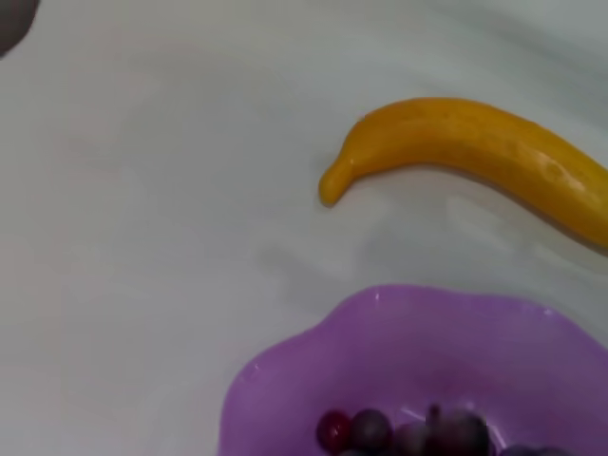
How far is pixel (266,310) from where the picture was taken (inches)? 12.5
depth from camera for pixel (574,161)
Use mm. 317
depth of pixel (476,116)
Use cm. 33.2
